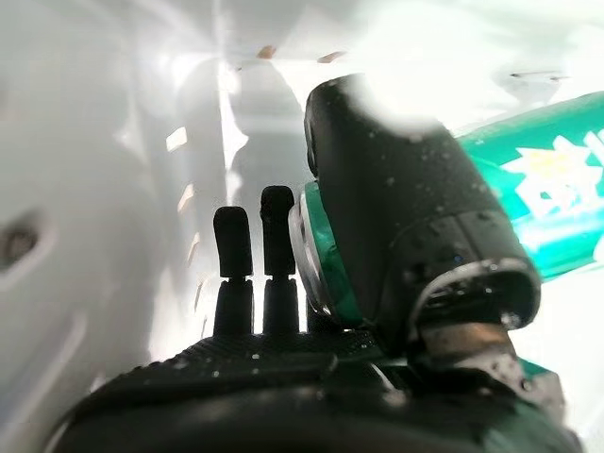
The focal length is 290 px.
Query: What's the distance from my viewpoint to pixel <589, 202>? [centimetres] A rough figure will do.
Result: It's roughly 8cm from the lens.
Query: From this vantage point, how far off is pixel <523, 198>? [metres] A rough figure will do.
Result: Roughly 0.08m.
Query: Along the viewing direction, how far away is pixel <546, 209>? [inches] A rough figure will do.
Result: Depth: 3in.
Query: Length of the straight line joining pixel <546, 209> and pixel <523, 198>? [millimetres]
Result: Somewhere around 7mm.
